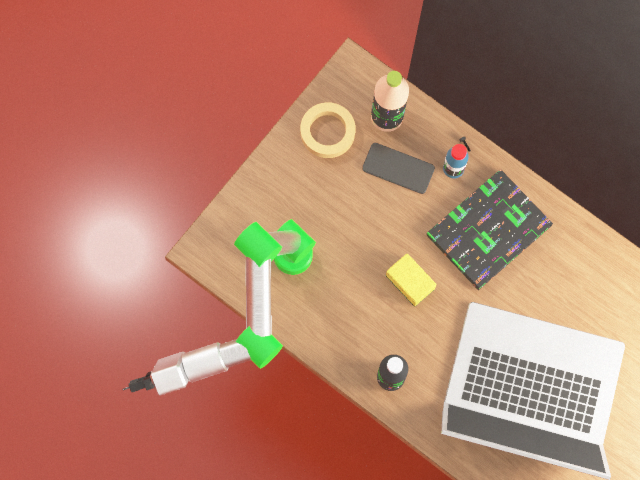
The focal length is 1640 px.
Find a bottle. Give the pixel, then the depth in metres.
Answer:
(392, 372), 3.182 metres

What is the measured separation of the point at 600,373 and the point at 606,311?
0.13 metres

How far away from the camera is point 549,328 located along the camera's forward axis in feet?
10.90

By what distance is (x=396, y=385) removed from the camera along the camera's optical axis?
10.619 ft

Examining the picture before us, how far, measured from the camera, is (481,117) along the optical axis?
4354mm

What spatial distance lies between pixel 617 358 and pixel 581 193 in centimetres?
108.5

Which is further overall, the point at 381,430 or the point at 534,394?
the point at 381,430

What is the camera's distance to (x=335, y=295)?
10.961ft

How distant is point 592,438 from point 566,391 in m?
0.11

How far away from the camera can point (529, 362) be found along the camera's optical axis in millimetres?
3300

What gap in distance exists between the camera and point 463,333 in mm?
3314

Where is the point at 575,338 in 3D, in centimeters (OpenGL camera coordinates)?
(51.6, -19.9, -331.7)

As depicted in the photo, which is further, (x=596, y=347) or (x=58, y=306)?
(x=58, y=306)

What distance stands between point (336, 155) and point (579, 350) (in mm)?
639

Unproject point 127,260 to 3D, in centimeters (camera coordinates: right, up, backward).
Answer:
(-50.7, -5.4, -432.8)

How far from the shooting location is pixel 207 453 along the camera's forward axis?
4.19m

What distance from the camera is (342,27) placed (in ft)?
14.86
